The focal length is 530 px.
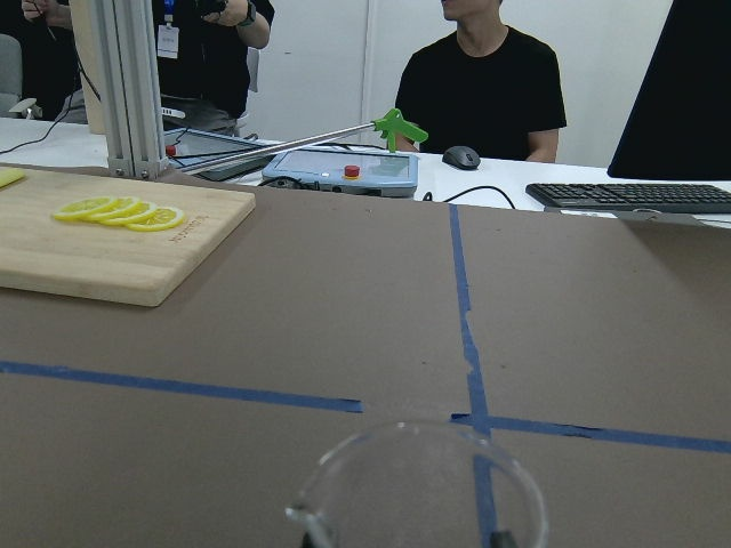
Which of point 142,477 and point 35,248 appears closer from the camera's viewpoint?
point 142,477

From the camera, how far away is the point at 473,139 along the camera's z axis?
5.164 feet

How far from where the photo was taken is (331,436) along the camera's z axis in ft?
0.976

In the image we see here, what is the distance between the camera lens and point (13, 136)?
1.222m

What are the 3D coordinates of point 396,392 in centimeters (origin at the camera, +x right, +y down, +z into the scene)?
(1.9, 7.6, 33.6)

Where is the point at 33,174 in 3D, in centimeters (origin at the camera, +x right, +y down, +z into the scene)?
(-38.7, -11.4, 61.2)

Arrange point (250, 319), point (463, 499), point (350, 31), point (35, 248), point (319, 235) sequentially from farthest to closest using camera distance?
1. point (350, 31)
2. point (319, 235)
3. point (35, 248)
4. point (250, 319)
5. point (463, 499)

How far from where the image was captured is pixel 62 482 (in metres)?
0.258

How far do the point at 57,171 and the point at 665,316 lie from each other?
27.32 inches

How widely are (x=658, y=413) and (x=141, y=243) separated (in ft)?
1.384

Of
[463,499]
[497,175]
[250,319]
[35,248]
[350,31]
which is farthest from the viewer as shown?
[350,31]

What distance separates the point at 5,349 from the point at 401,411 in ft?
0.864

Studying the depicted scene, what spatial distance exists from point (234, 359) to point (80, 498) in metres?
0.125

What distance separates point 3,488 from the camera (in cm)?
25.3

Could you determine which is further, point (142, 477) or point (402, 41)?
point (402, 41)

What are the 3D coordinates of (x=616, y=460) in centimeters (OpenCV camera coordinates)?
(14.0, 10.6, 29.6)

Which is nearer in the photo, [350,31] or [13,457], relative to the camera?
[13,457]

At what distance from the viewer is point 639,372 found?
1.221ft

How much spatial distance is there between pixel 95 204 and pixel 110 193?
6.7 centimetres

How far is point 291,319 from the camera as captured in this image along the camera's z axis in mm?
406

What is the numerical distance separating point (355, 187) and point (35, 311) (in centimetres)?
65.1

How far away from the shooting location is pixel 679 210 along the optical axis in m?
1.027

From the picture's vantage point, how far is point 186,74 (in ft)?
5.126
